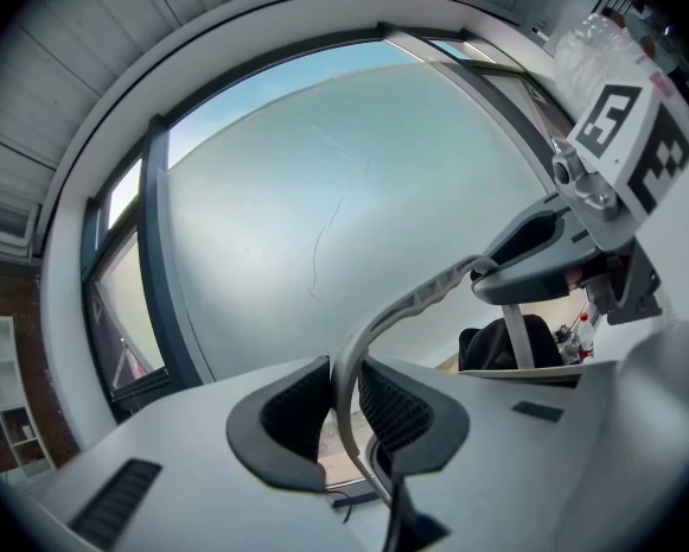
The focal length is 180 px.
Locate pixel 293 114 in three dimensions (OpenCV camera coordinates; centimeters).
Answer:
(-21.2, -67.7, 57.7)

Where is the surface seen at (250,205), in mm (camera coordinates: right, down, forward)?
(-320, -238, 544)

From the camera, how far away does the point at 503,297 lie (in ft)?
0.358

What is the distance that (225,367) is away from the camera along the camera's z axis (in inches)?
19.83

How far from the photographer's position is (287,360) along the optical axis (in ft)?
1.633

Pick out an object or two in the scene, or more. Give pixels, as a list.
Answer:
- bar (421, 300)

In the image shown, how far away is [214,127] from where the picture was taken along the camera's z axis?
598 millimetres

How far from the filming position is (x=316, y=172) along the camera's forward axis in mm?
546

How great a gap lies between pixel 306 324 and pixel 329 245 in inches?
9.54

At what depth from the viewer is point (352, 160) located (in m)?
0.546

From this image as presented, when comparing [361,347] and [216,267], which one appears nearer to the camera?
[361,347]

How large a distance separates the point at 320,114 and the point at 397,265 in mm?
676

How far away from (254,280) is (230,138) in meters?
0.656

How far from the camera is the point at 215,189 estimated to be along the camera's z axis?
55.8cm

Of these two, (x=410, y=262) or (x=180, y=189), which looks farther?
(x=180, y=189)

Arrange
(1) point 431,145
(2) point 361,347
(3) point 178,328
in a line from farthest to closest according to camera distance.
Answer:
(1) point 431,145, (3) point 178,328, (2) point 361,347

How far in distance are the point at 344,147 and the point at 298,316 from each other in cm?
59.1

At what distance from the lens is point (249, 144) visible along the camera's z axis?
0.571 metres
